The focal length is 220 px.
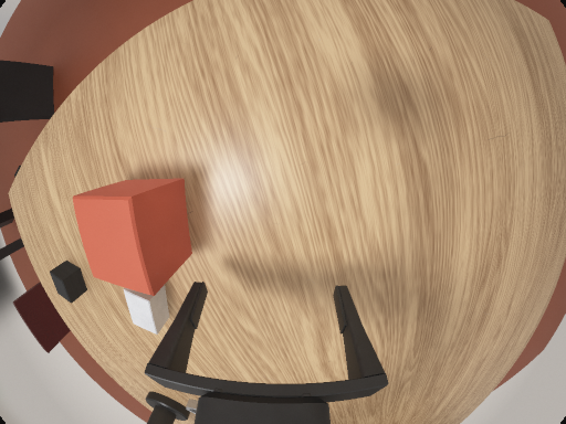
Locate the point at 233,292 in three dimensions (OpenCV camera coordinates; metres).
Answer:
(-0.037, 0.061, 0.154)

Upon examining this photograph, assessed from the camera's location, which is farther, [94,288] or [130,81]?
[94,288]

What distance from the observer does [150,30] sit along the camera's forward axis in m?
0.099

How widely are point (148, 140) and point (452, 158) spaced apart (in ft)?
0.688

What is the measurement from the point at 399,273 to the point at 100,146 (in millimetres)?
256

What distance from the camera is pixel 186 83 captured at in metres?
0.112

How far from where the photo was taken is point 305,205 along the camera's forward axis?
131 millimetres

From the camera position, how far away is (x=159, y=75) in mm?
111

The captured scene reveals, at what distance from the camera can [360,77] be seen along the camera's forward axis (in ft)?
0.347

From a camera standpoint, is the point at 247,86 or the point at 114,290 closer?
the point at 247,86

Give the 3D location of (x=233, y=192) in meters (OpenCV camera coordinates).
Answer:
(-0.030, -0.012, 0.132)

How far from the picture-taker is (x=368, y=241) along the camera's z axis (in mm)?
135

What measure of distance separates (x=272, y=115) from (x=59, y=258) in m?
0.320

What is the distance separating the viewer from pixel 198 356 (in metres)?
0.187

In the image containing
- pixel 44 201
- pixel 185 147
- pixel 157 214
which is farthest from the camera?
pixel 44 201

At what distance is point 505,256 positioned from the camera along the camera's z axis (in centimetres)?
13.1

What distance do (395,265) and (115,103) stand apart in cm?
24.4
